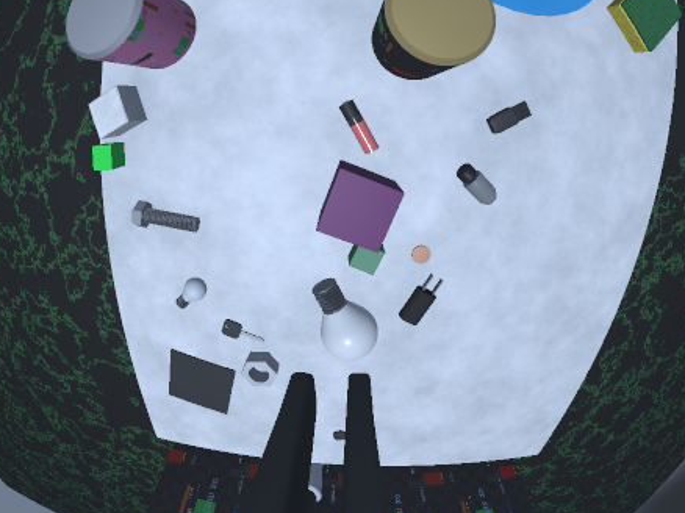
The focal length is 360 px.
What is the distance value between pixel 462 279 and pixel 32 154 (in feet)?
6.007

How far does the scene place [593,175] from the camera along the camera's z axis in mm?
323

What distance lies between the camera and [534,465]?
1980 millimetres

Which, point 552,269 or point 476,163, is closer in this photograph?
point 476,163

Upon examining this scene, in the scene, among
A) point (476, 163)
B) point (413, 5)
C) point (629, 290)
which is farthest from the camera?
point (629, 290)

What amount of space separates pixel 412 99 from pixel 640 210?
1.064ft

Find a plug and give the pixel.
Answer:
[477,183]

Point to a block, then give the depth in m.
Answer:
(365,258), 0.333 m

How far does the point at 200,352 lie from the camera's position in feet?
1.341

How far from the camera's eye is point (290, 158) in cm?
32.2

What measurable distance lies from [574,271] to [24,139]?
201.3 cm

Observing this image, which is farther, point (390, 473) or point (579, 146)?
point (390, 473)

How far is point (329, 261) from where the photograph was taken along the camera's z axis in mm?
362

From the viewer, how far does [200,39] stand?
10.85 inches

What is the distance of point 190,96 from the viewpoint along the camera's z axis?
296 millimetres

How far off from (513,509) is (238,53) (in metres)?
0.799

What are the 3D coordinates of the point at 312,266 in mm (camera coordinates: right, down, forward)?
(-31, 10, 364)

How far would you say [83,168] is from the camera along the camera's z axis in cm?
120.7

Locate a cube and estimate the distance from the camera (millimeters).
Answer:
(360, 207), 283 millimeters

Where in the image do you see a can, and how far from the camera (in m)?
(432,21), 0.181 m

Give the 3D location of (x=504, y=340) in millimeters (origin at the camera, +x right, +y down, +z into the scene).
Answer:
(200, 104, 403)

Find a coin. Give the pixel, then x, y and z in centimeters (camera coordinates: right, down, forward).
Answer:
(421, 254), at (8.0, -0.2, 35.7)

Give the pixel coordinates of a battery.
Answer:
(358, 127)
